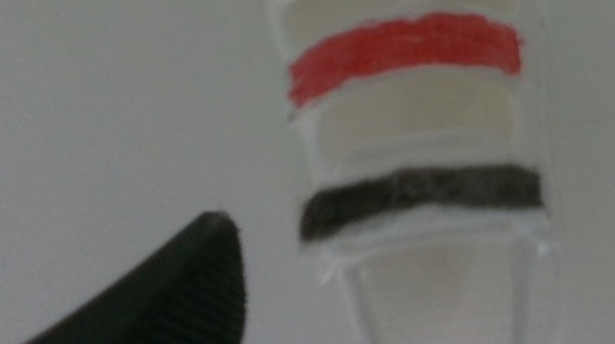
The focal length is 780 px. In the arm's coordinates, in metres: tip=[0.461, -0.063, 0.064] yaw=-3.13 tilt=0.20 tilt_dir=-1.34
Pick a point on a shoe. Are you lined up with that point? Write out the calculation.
Shoe: pixel (407, 83)
Spot straight below the gripper: (452, 196)
Error right in the picture ≈ -0.010 m
Error up in the picture ≈ 0.023 m
Picture right, in the arm's axes = (cos(yaw), sin(yaw)) = (cos(-3.13), sin(-3.13)) = (-1.000, -0.012)
Picture up, in the arm's axes = (-sin(yaw), cos(yaw)) = (0.012, -1.000)
Move = error right × picture right + error up × picture up = -0.010 × (-1.000, -0.012) + 0.023 × (0.012, -1.000) = (0.010, -0.023) m
Target = tip + move = (0.461, -0.063) + (0.010, -0.023) = (0.471, -0.086) m
Length of the move = √(0.010² + (-0.023)²) = 0.025 m
Lined up (within 0.02 m)? 0.025 ≥ 0.02, so no
